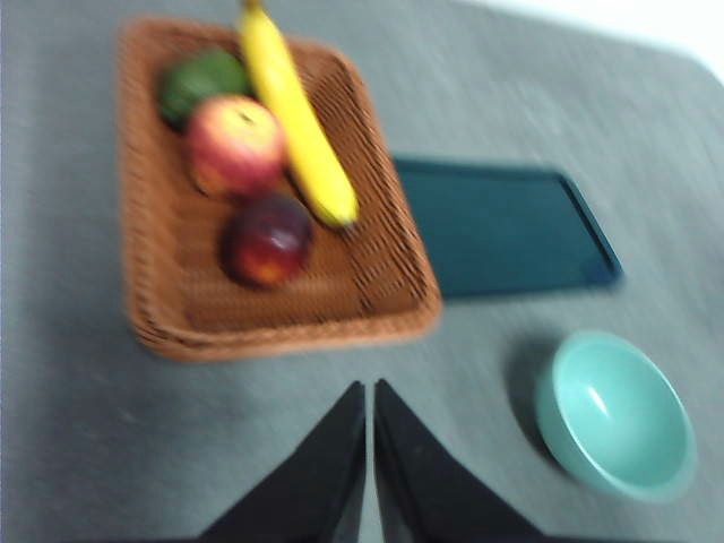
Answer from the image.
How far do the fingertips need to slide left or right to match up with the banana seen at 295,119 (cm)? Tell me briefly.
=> Looks like 6.0 centimeters to the left.
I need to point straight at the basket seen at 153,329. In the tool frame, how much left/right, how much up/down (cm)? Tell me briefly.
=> You'd move 11.6 centimeters to the left and 5.3 centimeters down.
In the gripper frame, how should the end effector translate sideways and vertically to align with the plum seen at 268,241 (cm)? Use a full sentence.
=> The gripper should go 6.6 centimeters to the left and 2.5 centimeters down.
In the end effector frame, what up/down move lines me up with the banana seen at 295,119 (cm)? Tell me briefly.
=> It's 4.2 centimeters up.
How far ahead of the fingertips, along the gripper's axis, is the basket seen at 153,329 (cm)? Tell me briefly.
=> Roughly 13.9 centimeters.
